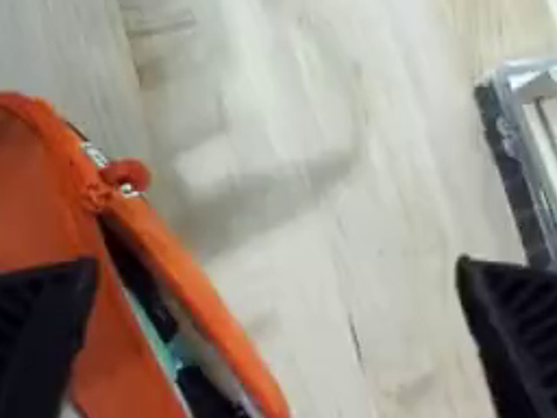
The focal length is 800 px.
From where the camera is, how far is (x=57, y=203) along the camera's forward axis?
35.2 centimetres

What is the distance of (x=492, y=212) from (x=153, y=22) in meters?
0.253

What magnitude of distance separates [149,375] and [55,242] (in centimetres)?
7.3

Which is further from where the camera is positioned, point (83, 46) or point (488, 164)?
point (488, 164)

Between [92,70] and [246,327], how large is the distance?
0.175m

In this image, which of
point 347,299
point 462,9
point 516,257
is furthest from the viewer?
point 462,9

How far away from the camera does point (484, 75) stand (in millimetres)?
560

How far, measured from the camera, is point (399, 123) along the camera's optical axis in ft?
1.729

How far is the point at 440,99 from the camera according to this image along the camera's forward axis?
54.3cm

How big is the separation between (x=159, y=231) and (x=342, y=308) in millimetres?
155

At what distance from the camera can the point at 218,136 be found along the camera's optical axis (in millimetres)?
482

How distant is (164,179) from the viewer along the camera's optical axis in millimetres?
464

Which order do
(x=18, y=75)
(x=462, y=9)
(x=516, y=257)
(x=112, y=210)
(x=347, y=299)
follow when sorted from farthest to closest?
1. (x=462, y=9)
2. (x=516, y=257)
3. (x=347, y=299)
4. (x=18, y=75)
5. (x=112, y=210)

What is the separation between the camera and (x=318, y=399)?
46.1cm

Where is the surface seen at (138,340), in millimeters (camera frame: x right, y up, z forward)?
(-61, -57, 344)

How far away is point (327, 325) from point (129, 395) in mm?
149

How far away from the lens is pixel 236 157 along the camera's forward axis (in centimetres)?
48.2

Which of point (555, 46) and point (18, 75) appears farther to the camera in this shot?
point (555, 46)

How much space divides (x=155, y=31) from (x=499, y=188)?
250mm

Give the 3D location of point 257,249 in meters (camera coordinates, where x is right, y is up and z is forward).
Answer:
(-0.012, -0.024, 0.472)

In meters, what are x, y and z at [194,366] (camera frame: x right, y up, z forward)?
(-0.043, -0.082, 0.412)

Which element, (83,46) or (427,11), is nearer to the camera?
(83,46)

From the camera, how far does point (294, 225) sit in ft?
1.588
